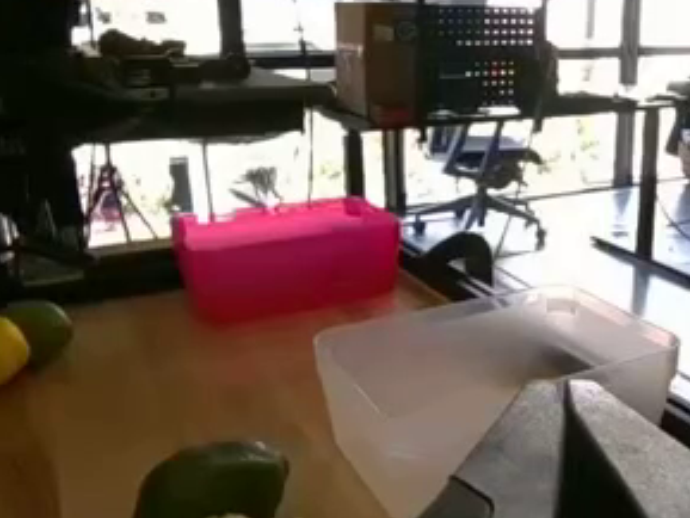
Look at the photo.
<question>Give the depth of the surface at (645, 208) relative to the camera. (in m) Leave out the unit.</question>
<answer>3.494</answer>
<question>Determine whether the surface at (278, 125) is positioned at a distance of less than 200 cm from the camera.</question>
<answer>yep</answer>
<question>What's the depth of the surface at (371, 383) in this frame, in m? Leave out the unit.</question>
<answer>0.472</answer>
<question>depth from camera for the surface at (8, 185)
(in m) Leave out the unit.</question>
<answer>0.692</answer>
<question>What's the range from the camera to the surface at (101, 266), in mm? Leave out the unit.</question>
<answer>776</answer>
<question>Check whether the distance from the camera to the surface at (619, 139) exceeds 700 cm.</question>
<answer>nope</answer>
